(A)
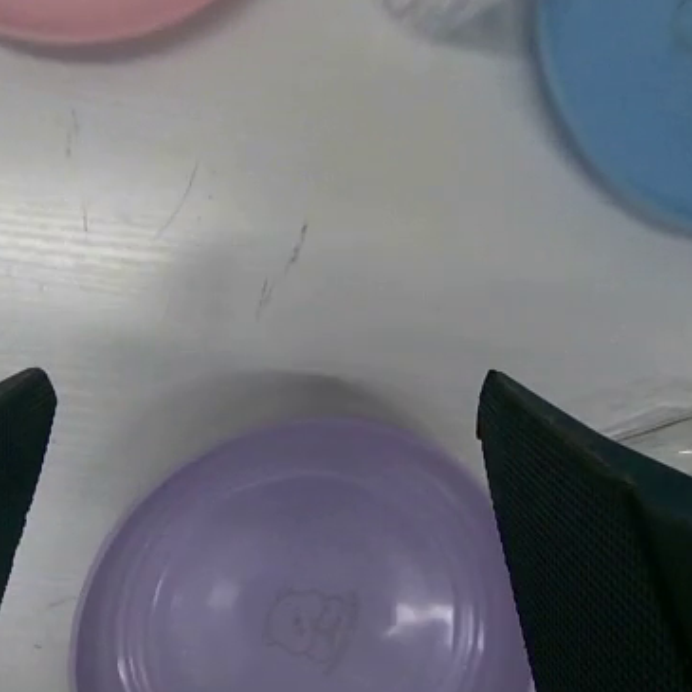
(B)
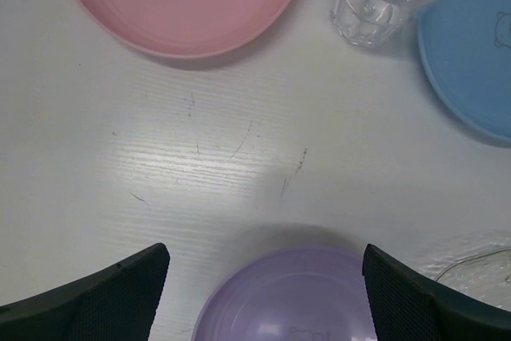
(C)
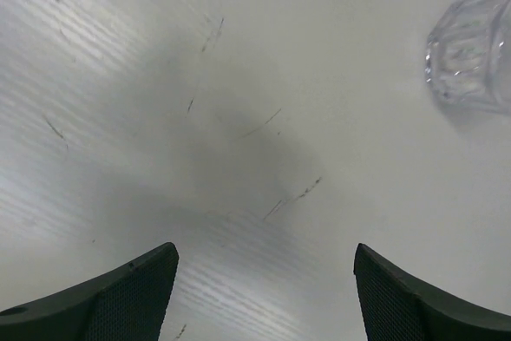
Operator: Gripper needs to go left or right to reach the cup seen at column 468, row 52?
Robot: Right.
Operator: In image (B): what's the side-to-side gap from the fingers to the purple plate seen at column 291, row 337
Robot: 0.7 inches to the right.
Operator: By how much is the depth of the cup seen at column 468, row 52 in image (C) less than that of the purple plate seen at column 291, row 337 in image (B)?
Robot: 2.9 inches.
